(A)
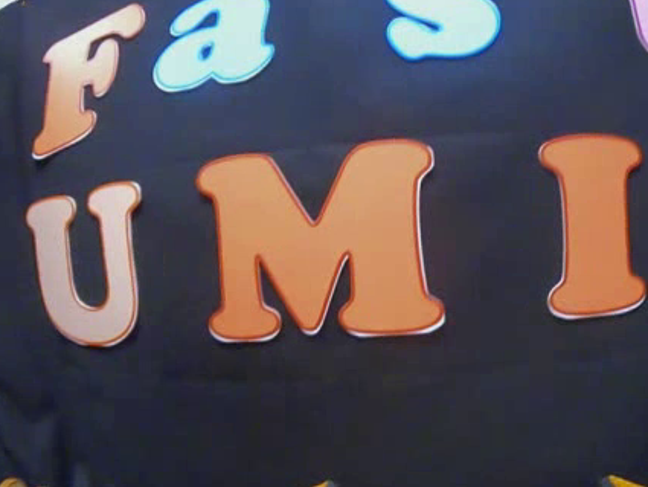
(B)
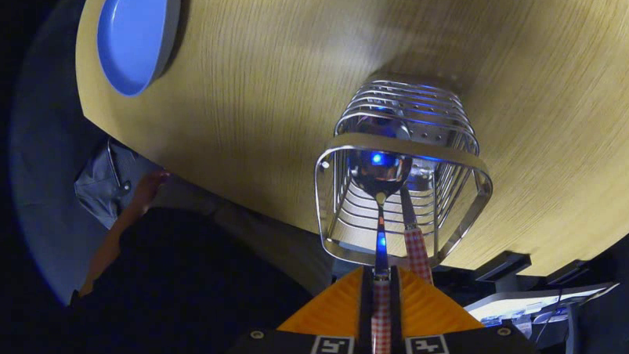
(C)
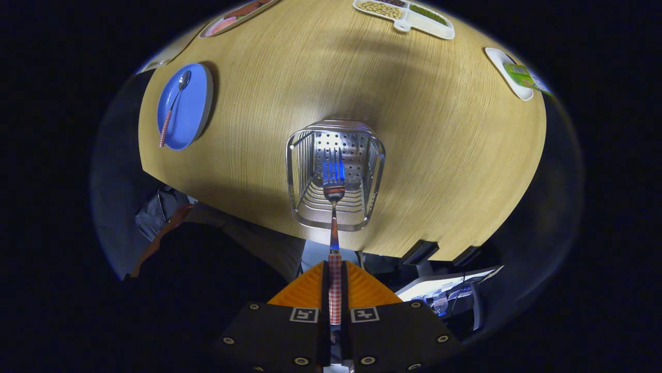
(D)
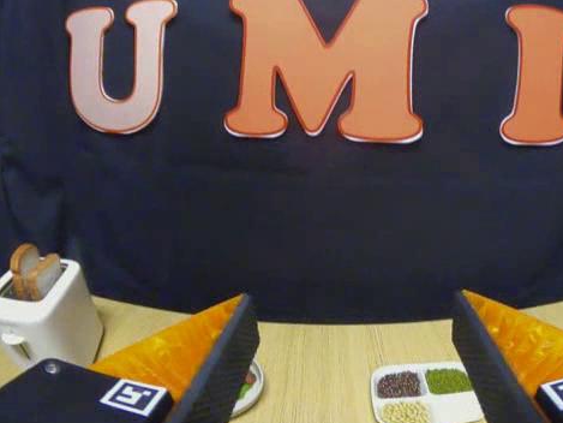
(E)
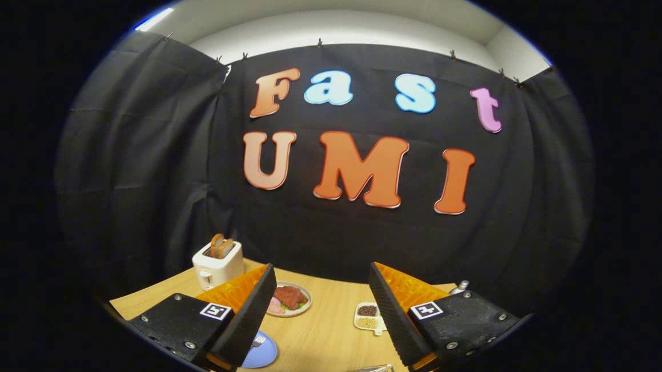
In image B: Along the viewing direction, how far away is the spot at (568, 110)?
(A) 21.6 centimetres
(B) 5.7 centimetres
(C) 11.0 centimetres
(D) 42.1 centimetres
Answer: C
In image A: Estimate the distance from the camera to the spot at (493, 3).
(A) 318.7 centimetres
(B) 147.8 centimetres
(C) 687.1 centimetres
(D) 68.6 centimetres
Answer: D
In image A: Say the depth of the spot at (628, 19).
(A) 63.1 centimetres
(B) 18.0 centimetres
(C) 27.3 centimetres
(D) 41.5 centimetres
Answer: A
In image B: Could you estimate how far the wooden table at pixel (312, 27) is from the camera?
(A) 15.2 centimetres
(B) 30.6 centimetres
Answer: A
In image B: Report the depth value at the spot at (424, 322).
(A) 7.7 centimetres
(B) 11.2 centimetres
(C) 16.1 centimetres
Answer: A
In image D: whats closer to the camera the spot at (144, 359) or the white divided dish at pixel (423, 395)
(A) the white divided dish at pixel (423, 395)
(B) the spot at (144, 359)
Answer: B
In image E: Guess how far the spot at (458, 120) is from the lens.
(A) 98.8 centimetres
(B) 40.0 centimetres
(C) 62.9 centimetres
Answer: C
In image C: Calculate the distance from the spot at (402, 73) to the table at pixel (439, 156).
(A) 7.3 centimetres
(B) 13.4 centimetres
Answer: B
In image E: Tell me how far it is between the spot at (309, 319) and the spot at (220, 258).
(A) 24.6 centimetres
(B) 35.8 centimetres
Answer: B
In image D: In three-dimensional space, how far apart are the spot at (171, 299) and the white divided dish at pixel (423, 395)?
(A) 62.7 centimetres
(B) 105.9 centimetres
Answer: A
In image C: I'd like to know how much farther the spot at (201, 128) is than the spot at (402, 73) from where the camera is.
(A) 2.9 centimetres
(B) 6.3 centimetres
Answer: B
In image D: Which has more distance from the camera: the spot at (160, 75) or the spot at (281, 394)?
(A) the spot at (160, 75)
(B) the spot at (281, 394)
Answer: A
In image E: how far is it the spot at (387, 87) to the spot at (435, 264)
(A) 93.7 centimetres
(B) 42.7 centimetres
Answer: A
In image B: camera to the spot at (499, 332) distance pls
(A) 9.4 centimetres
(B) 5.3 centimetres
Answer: B
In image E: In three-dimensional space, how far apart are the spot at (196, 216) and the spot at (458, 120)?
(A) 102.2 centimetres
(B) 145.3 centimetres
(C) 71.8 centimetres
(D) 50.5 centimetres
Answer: B
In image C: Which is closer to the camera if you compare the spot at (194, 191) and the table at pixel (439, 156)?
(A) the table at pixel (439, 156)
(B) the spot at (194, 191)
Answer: A
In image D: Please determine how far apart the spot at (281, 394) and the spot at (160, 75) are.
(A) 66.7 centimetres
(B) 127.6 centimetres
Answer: A
